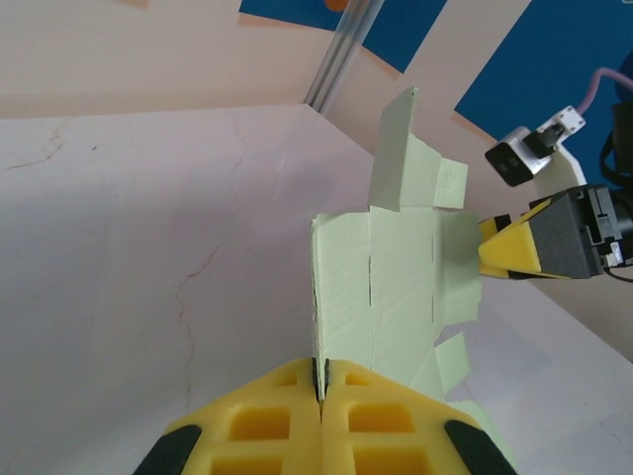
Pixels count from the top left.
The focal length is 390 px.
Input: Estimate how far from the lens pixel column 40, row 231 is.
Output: 285 millimeters.
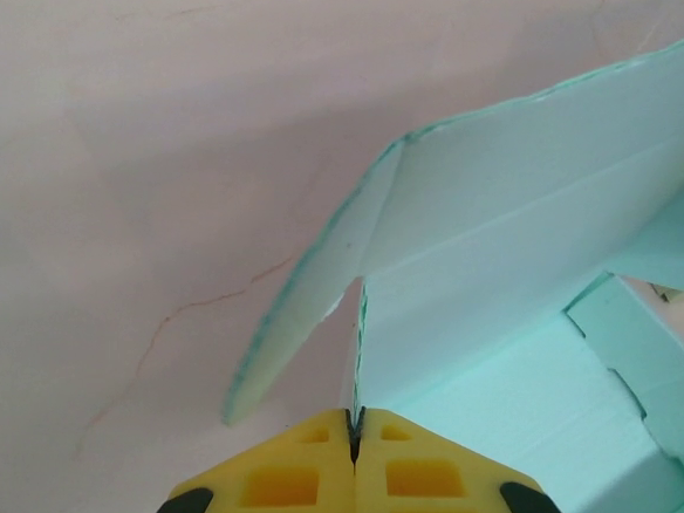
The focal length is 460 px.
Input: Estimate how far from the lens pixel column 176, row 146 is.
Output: 266 millimeters.
